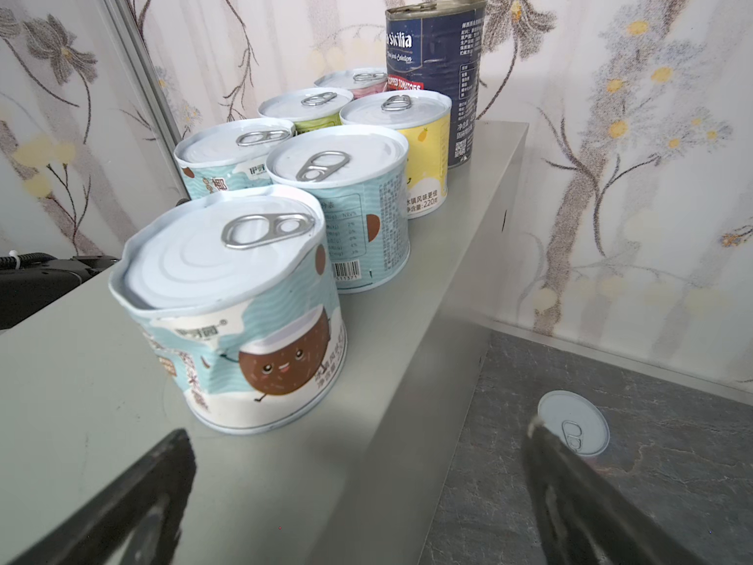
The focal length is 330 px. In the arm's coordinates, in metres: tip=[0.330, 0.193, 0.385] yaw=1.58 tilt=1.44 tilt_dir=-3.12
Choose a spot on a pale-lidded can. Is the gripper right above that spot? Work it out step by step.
Pale-lidded can: pixel (346, 162)
Where the gripper would land: (364, 492)
Offset right in the picture ≈ 0.001 m
Offset up in the picture ≈ 0.113 m
Picture right, in the arm's axes = (cos(yaw), sin(yaw)) = (cos(1.58), sin(1.58)) = (-0.009, 1.000)
Picture up, in the arm's axes = (-sin(yaw), cos(yaw)) = (-1.000, -0.009)
Move = offset right × picture right + offset up × picture up = 0.001 × (-0.009, 1.000) + 0.113 × (-1.000, -0.009) = (-0.113, 0.000) m
Goal = tip + move = (0.330, 0.193) + (-0.113, 0.000) = (0.217, 0.193) m
Distance to move = √((-0.113)² + 0.000²) = 0.113 m
Lined up (within 0.02 m)? 0.113 ≥ 0.02, so no
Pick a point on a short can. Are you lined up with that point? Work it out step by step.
Short can: pixel (323, 97)
Where the gripper would land: (364, 492)
Offset right in the picture ≈ -0.019 m
Offset up in the picture ≈ 0.244 m
Picture right, in the arm's axes = (cos(yaw), sin(yaw)) = (cos(1.58), sin(1.58)) = (-0.009, 1.000)
Picture up, in the arm's axes = (-sin(yaw), cos(yaw)) = (-1.000, -0.009)
Move = offset right × picture right + offset up × picture up = -0.019 × (-0.009, 1.000) + 0.244 × (-1.000, -0.009) = (-0.244, -0.021) m
Goal = tip + move = (0.330, 0.193) + (-0.244, -0.021) = (0.086, 0.172) m
Distance to move = √((-0.244)² + (-0.021)²) = 0.245 m
Lined up (within 0.02 m)? 0.245 ≥ 0.02, so no
